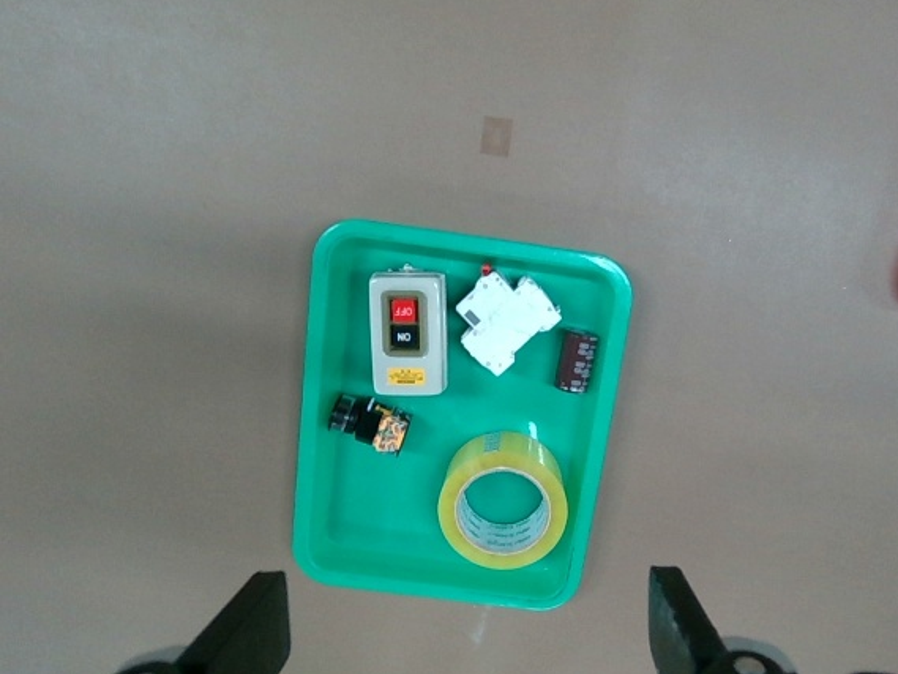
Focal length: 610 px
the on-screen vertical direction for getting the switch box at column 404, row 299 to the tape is down
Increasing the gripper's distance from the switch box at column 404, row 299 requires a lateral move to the right.
